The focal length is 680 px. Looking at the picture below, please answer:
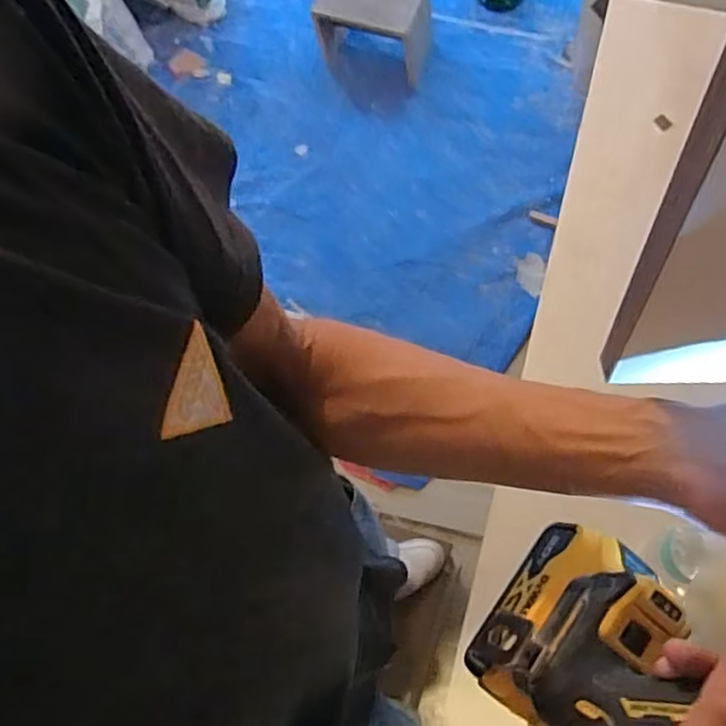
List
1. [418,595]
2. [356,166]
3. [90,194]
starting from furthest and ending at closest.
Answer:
[356,166] > [418,595] > [90,194]

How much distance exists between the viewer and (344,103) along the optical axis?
244.8 cm

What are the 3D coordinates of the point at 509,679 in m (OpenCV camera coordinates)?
(0.077, 0.167, 0.332)

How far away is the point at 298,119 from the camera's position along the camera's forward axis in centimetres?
246.2

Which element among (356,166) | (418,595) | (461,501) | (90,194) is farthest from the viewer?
(356,166)

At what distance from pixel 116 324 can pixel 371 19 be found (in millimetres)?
2356

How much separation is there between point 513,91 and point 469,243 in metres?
0.556

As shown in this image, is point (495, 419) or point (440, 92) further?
point (440, 92)

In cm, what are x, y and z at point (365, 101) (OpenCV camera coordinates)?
(3.6, -84.1, 244.8)

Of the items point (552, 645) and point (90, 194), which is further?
point (552, 645)

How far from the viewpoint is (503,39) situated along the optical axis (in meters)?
2.483

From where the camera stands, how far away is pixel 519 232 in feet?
7.012

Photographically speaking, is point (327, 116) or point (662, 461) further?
point (327, 116)

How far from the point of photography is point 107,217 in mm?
237

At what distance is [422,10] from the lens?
8.127 feet

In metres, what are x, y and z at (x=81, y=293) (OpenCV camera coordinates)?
(-0.076, -0.017, 0.212)

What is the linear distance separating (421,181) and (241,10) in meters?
0.911

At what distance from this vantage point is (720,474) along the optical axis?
0.280m

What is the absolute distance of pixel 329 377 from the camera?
1.305 feet

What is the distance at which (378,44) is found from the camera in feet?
8.087

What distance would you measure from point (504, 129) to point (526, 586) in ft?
7.081

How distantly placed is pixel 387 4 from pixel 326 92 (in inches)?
12.74

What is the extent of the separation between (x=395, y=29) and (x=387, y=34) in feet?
0.280
